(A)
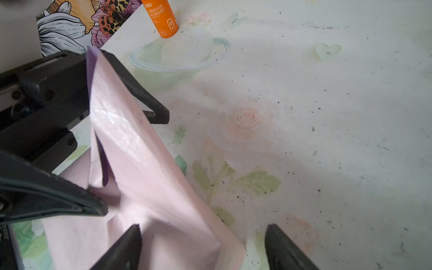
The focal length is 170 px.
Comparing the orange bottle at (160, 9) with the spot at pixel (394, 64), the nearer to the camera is the spot at pixel (394, 64).
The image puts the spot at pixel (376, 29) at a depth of twenty-seven centimetres.
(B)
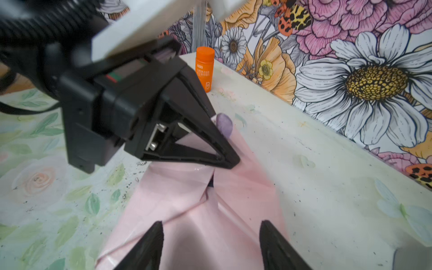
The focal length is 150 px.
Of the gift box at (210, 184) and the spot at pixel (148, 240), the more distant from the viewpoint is the gift box at (210, 184).
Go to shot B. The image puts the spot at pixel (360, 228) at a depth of twenty-seven centimetres.
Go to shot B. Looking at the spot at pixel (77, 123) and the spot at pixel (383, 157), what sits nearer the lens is the spot at pixel (77, 123).
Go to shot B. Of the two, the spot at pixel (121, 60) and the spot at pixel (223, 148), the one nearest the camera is the spot at pixel (121, 60).
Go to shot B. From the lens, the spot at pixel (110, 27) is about seven centimetres away.
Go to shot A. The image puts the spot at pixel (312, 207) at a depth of nineteen centimetres.
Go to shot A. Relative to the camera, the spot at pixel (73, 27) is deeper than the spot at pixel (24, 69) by thirty-eight centimetres.
